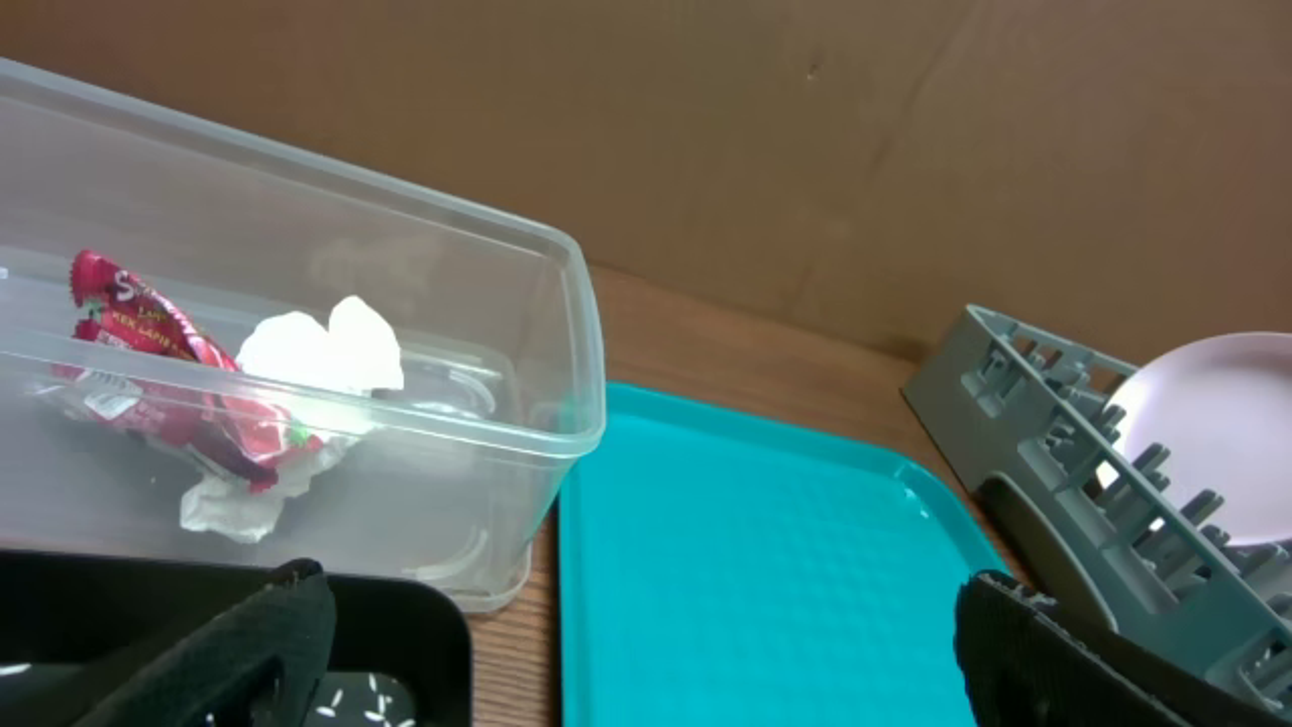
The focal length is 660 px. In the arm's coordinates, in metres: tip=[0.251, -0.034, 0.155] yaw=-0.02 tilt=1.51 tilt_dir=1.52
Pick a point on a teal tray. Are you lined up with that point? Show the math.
Teal tray: at (774, 552)
Where the gripper would land if lowered straight down: below the image
Offset right in the image ≈ 0.145 m
Offset up in the image ≈ 0.207 m
Image right, in the arm's axes = (cos(yaw), sin(yaw)) = (cos(-0.02), sin(-0.02)) = (1.000, -0.020)
Image up, in the arm's axes = (-sin(yaw), cos(yaw)) = (0.020, 1.000)
Move = offset right · image right + offset up · image up = 0.145 · (1.000, -0.020) + 0.207 · (0.020, 1.000) = (0.149, 0.204) m
Goal = tip + move = (0.251, -0.034) + (0.149, 0.204) = (0.400, 0.170) m
Length of the move = √(0.149² + 0.204²) = 0.253 m
Lined up (within 0.02 m)? 0.253 ≥ 0.02, so no
